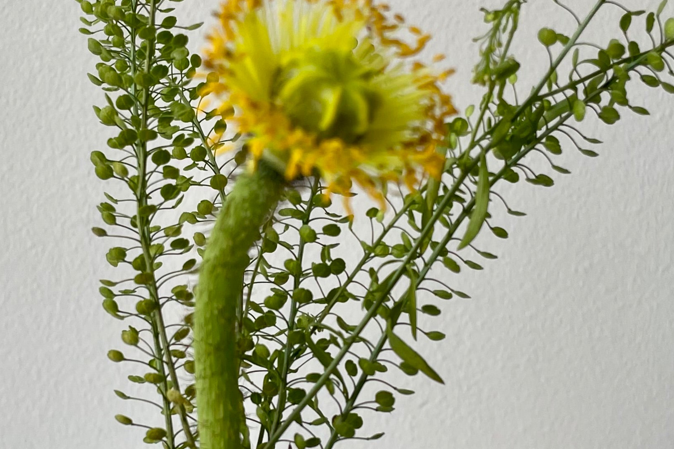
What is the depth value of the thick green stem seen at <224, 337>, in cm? 42.8
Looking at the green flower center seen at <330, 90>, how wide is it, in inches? 0.9
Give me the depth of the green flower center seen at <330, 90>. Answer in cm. 38.6
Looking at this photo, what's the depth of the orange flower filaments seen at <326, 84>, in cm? 38.7
